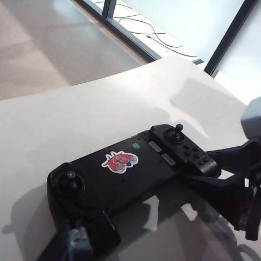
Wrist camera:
The lateral move that lines the hand up with the remote control seen at (134, 163) is 59 mm right.
Looking down the gripper's axis, the fingertips are behind the remote control seen at (134, 163) by 195 mm.
